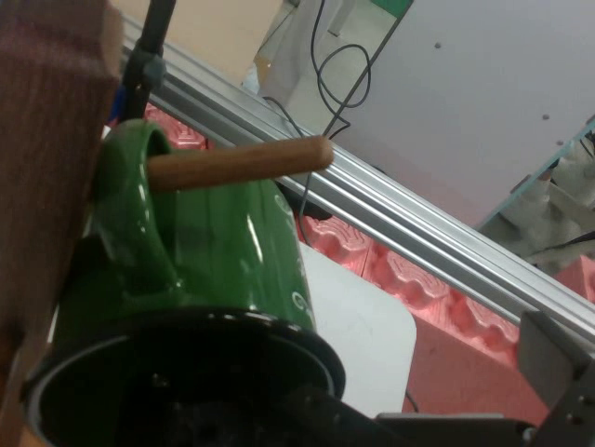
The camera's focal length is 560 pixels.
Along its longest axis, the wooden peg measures 4.6 centimetres.
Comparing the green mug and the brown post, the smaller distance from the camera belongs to the brown post.
